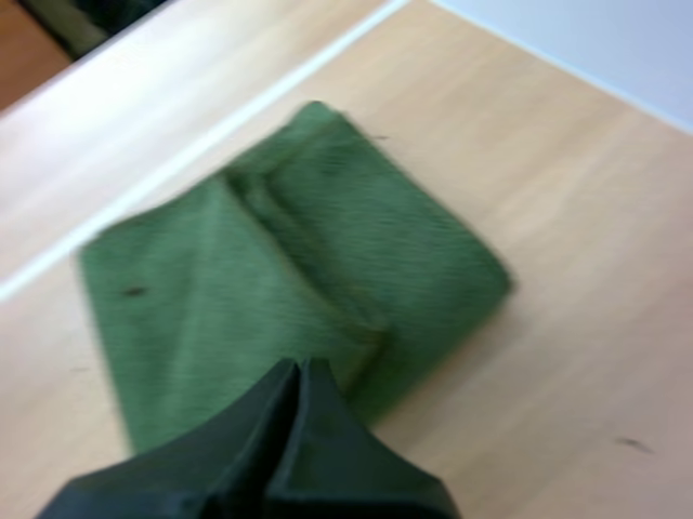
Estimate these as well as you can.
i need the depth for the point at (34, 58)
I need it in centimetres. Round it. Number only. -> 153
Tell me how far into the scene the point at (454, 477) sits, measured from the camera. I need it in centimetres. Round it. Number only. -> 18
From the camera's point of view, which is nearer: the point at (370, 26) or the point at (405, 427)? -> point at (405, 427)
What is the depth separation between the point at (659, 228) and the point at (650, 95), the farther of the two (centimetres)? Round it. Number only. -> 3
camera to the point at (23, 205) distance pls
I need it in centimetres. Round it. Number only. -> 36
